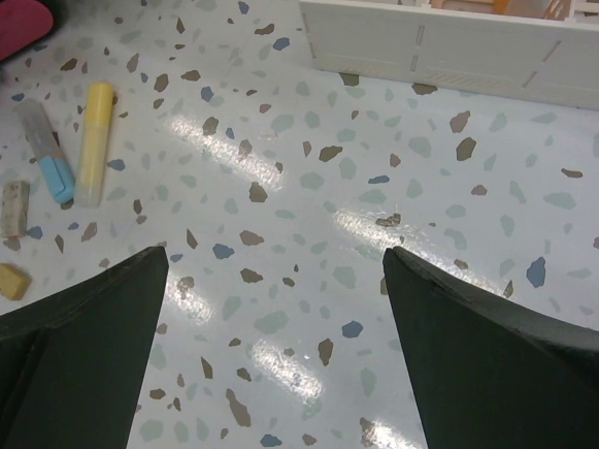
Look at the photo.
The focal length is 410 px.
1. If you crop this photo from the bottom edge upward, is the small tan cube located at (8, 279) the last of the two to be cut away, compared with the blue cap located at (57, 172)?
no
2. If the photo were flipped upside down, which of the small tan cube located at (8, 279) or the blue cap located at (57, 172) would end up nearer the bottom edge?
the blue cap
